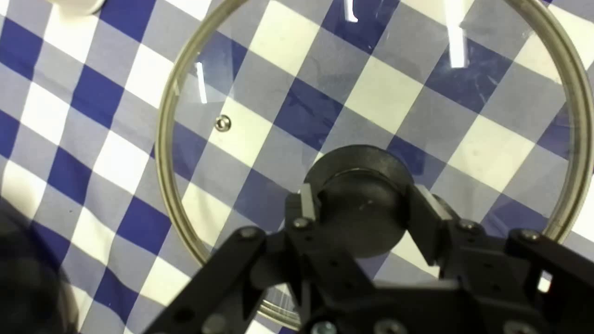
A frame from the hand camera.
the black knob near (364,218) camera depth = 0.153 m
dist the point at (87,146) to the black knob near (364,218) = 0.267 m
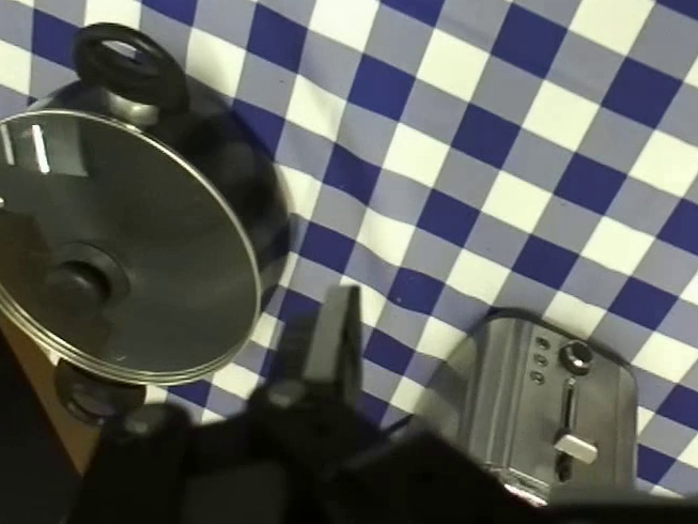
the whole lid near (168,234) camera depth = 0.569 m
dist the point at (22,344) to the pot wall near (260,171) = 0.679 m
